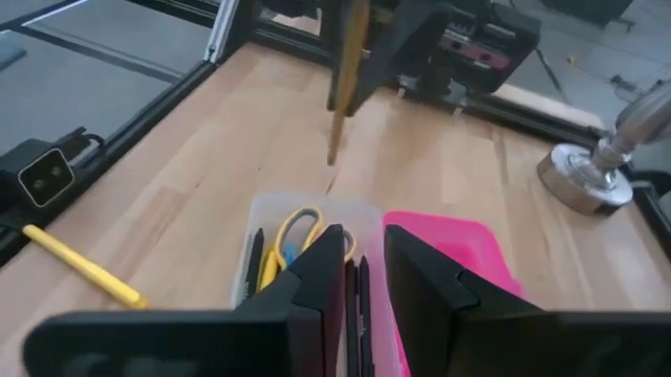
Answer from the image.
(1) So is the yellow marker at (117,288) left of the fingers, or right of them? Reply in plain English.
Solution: The lateral correction needed for the yellow marker at (117,288) is to the left.
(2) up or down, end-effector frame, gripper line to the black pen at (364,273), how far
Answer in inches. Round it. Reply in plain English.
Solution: For the arm to point straight at the black pen at (364,273), its up/down shift in the gripper's own frame is 5 inches down.
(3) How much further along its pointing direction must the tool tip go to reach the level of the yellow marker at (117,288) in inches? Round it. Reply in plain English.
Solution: The forward offset of the yellow marker at (117,288) from the gripper's fingertips along the gripper's axis is 5 inches.
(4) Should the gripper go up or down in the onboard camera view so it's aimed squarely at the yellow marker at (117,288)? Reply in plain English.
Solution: In image space, the end effector points at the yellow marker at (117,288) after moving down.
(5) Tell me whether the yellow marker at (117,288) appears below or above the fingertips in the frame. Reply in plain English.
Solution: The yellow marker at (117,288) appears below the fingertips in the frame.
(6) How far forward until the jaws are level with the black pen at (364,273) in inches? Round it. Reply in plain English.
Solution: The forward distance from the fingertips along the gripper's axis to the black pen at (364,273) is 7 inches.
